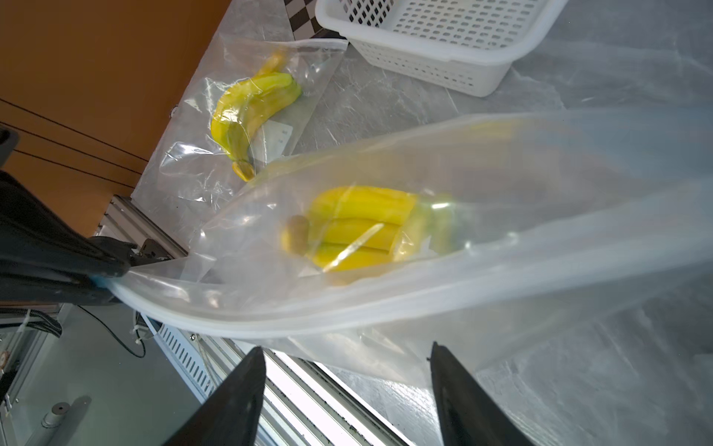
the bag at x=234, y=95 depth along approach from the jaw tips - 0.348 metres
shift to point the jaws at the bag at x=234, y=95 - 0.176 metres to the left / 0.074 metres up
